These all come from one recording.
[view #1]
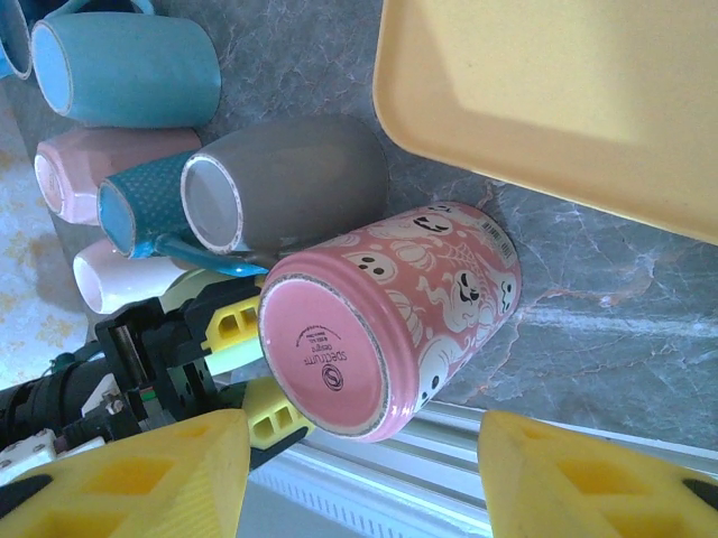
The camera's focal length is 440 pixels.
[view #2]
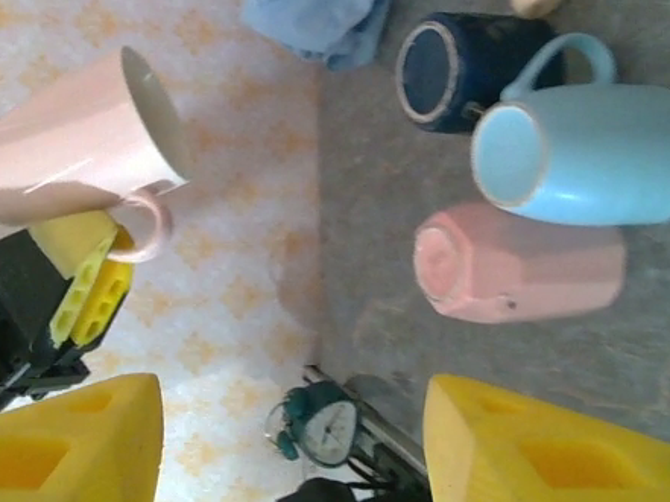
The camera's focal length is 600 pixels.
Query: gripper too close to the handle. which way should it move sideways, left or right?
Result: Left.
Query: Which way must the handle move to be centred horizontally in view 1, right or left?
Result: Right.
